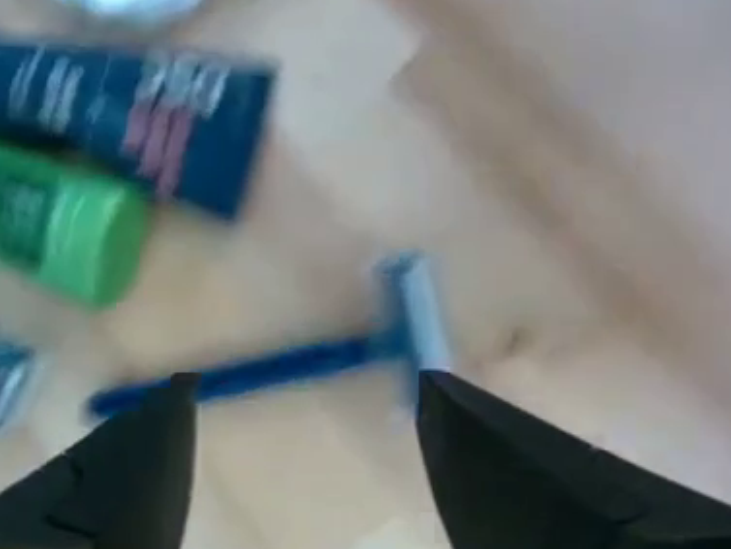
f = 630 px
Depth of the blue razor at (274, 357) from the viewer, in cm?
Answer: 18.2
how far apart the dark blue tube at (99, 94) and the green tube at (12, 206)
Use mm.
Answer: 40
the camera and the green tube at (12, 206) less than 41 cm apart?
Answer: yep
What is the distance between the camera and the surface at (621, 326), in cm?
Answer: 16.6
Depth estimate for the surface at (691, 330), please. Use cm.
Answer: 16.3
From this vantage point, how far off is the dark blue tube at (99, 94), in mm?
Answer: 164
